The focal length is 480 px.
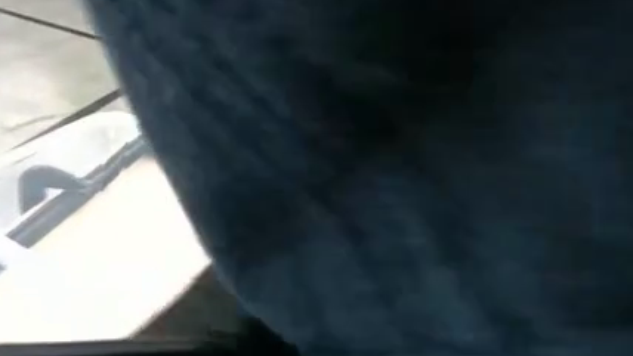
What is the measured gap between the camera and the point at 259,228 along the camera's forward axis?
65mm

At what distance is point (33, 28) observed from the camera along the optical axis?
9.843 ft

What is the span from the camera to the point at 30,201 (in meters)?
0.391

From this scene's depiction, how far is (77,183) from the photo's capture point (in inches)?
17.87

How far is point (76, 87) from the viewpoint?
97.95 inches

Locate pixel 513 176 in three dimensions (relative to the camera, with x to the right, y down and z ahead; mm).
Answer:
(21, 0, 53)

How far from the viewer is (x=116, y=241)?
50.2 centimetres

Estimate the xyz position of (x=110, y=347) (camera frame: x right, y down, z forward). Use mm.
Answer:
(-16, 13, 35)

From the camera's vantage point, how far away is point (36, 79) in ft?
8.144

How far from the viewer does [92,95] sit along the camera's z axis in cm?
246.5

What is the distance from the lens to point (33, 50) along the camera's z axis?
8.982 ft
